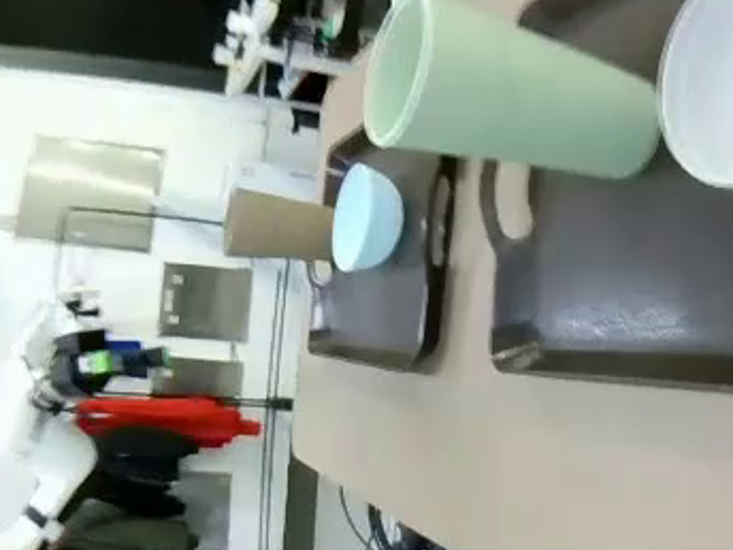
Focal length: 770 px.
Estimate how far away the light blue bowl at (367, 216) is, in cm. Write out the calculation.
True size ≈ 10.2 cm
Edges: (368, 167), (368, 267)
Size in the image = 267 - 167 = 100 px
Distance = focal length * true size / size in the image = 770 * 10.2 / 100 = 78.5 cm
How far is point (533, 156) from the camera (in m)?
0.425
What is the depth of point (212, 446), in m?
4.570
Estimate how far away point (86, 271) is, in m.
4.139
